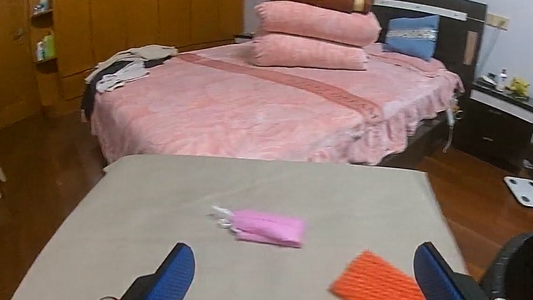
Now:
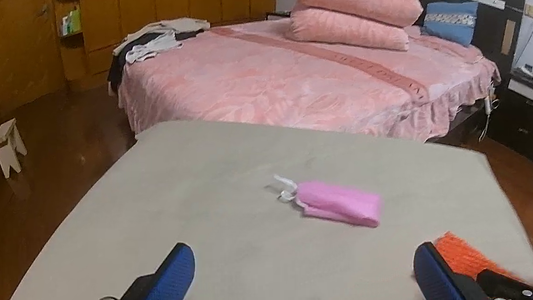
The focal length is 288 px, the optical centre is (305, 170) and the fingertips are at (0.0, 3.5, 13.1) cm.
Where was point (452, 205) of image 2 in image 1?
[377, 225]
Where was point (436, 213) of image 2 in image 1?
[362, 232]
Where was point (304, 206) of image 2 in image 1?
[238, 231]
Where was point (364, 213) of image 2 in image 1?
[288, 236]
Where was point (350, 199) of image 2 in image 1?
[277, 224]
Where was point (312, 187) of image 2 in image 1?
[244, 215]
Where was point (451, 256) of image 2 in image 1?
[367, 273]
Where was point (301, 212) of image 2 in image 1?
[236, 236]
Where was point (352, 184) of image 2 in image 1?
[282, 210]
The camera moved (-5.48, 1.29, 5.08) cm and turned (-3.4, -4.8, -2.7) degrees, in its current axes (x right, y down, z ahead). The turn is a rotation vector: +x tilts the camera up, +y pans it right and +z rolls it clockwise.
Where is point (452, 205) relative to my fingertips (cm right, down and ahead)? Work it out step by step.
Same point in image 1: (377, 225)
Lens distortion: too large to triangulate
Depth ≈ 32.5 cm
Right of the camera ≈ 18.4 cm
Down from the camera ≈ 4.4 cm
From the fingertips = (right, down, depth) - fingertips = (18.4, 4.4, 32.5) - (0.0, 3.5, 13.1) = (18.4, 0.9, 19.4) cm
Between the fingers? no
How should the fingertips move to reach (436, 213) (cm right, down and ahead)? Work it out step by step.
Same point in image 1: (362, 232)
Lens distortion: too large to triangulate
Depth ≈ 31.4 cm
Right of the camera ≈ 15.5 cm
Down from the camera ≈ 5.1 cm
From the fingertips = (right, down, depth) - fingertips = (15.5, 5.1, 31.4) - (0.0, 3.5, 13.1) = (15.5, 1.6, 18.3) cm
Between the fingers? no
